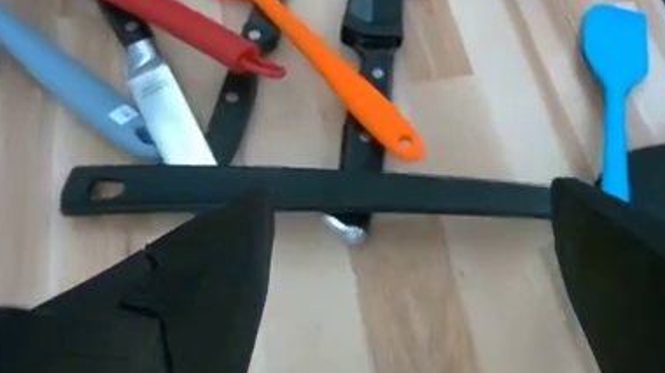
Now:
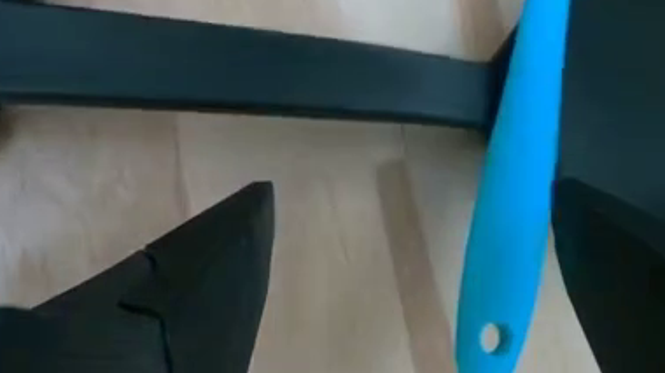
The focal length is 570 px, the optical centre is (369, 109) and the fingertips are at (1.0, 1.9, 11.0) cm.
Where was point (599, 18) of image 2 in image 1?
[645, 167]
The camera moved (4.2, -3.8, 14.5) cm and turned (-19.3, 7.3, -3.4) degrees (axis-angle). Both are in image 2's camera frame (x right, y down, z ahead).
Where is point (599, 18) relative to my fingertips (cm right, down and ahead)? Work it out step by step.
Match in image 1: (645, 167)
Lens distortion: small
Without the rotation = (645, 167) rotated by (19.3, -7.3, 3.4) degrees = (566, -12)
Disparity in x = 566 - 599 = -33 px
Pixels from centre = 566 - 369 = 197 px
Depth = (focal length * move right - pixels from centre * move ahead) / disparity = (570 * 4.2 - 197 * 14.5) / (-33) = (2394 - 2856.5) / (-33) = -462.5 / (-33) = 14.0 cm
Right of the camera = (x - centre x) * depth / focal length = (599 - 369) * 14.0 / 570 = 5.6 cm
Down from the camera = (y - centre y) * depth / focal length = (18 - 109) * 14.0 / 570 = -2.2 cm
Offset = (right, down, depth) - fingertips = (5.6, -2.2, 14.0) - (1.0, 1.9, 11.0) = (4.6, -4.1, 3.0) cm
Would closing now pinch that exact spot? no
